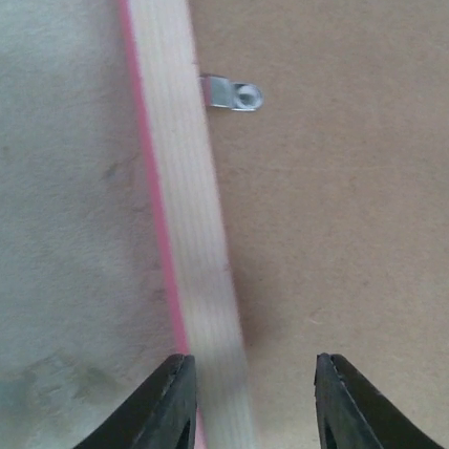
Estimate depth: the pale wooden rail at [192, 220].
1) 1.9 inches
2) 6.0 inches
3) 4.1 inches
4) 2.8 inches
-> 3
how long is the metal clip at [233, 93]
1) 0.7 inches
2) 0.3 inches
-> 1
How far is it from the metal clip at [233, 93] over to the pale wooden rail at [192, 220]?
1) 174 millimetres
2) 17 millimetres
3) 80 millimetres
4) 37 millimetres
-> 4
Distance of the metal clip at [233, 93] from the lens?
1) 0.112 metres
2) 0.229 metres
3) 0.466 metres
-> 1
